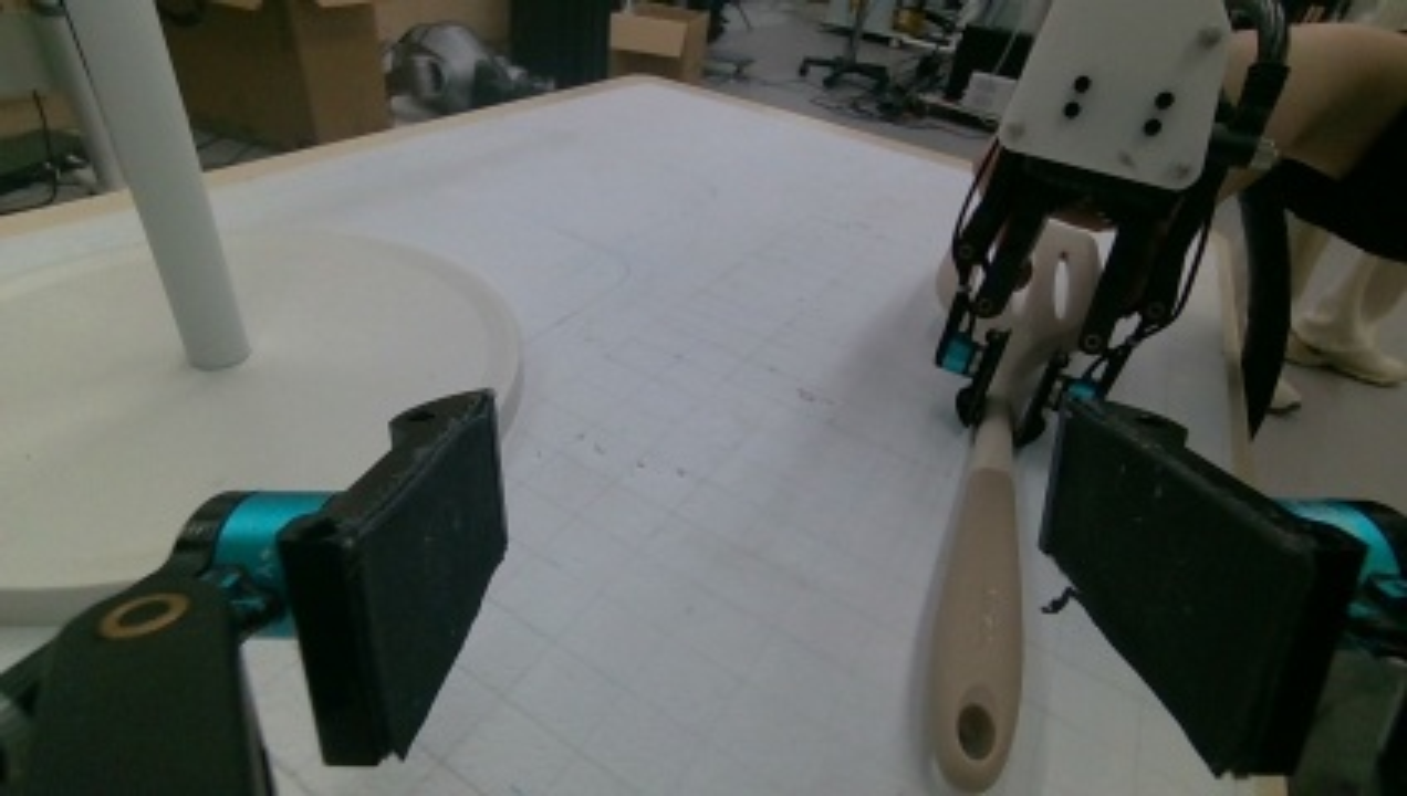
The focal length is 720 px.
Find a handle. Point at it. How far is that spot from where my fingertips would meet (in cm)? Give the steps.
Where the fingertips would meet: at (765, 445), depth ~ 11.4 cm
Handle: at (973, 661), depth ~ 18.4 cm
Forward = object depth - fingertip depth = 18.4 - 11.4 = 7.0 cm
Right of the fingertips ~ 5.9 cm
Down from the fingertips ~ 6.0 cm
Total distance = sqrt(forward**2 + right**2 + down**2) = sqrt(7.0**2 + 5.9**2 + 6.0**2) = 10.9 cm
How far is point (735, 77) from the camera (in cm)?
348.5
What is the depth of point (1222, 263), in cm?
48.5
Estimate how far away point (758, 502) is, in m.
0.244
